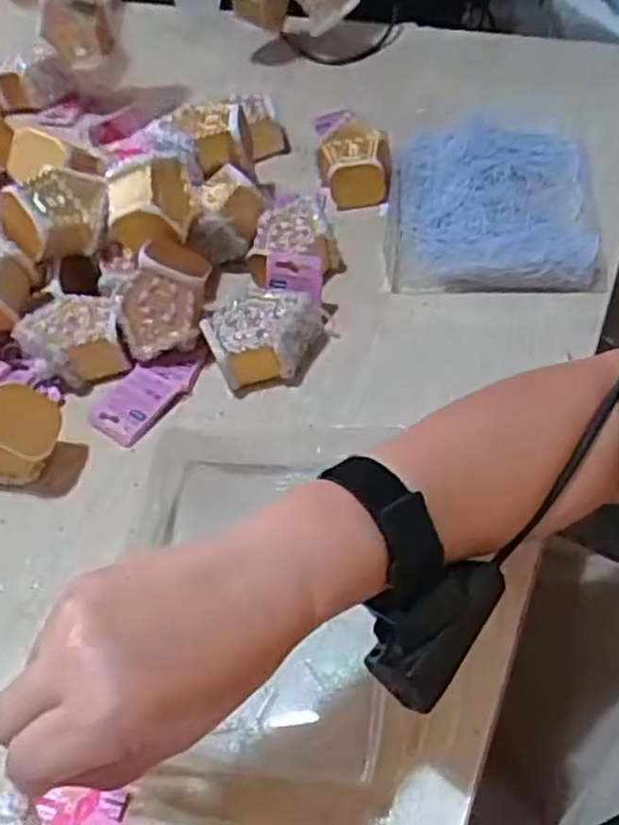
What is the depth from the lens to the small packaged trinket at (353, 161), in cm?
70.8
